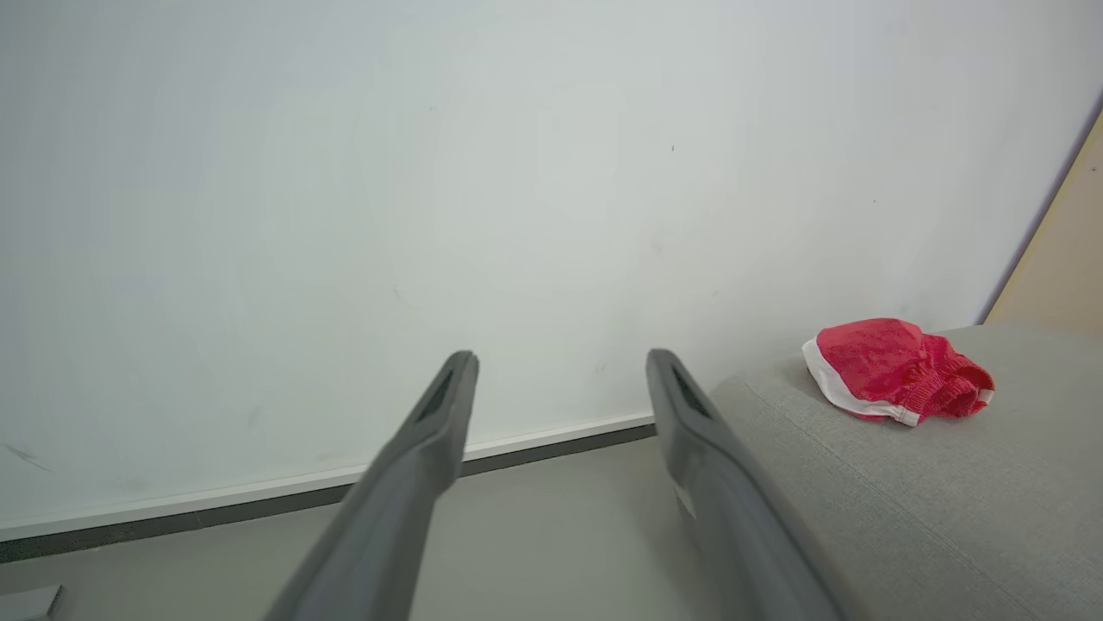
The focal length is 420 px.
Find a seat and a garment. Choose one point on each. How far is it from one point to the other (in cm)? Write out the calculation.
Seat: at (905, 501), depth ≈ 40.7 cm
Garment: at (897, 370), depth ≈ 46.2 cm
Offset in the image plane ≈ 13.2 cm
Depth offset = 46.2 - 40.7 = 5.5 cm
Total distance = √(offset in the image plane² + depth offset²) = √(13.2² + 5.5²) = 14.3 cm
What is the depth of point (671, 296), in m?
0.779
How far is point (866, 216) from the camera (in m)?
0.888
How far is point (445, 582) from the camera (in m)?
0.609
